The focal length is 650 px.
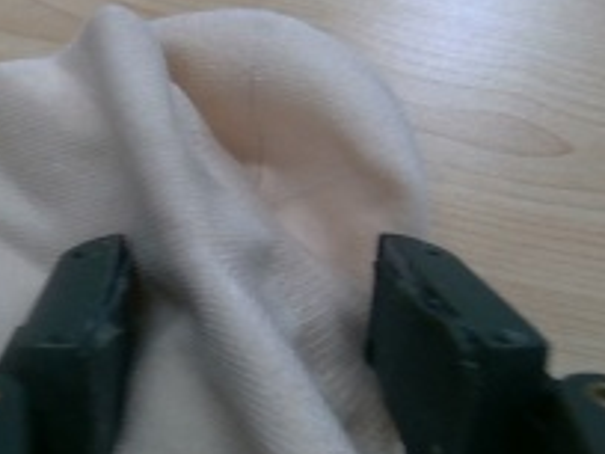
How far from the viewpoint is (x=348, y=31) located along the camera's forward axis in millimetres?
159

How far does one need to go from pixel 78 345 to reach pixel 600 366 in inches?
3.81

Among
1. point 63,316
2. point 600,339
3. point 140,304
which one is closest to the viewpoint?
point 63,316

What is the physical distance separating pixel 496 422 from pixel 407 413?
0.048 ft

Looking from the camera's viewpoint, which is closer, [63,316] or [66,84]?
[63,316]

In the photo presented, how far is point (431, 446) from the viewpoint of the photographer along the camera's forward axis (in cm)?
7.9

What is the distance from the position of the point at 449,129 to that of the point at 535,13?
46 mm

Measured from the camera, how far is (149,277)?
0.094m

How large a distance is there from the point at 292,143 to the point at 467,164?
0.049 metres

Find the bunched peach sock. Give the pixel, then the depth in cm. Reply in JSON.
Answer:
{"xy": [226, 197], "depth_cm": 10.0}

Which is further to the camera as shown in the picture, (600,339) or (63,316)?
(600,339)

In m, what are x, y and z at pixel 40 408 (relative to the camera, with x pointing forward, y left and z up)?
(0.065, 0.028, -0.019)

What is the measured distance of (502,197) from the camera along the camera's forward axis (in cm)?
14.0

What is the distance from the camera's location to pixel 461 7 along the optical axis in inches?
6.63

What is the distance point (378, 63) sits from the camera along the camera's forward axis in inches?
6.08

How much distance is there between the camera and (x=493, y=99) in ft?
0.505

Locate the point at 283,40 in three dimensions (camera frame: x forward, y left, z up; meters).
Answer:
(0.110, 0.004, 0.031)

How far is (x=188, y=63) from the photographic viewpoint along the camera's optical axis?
11.0cm
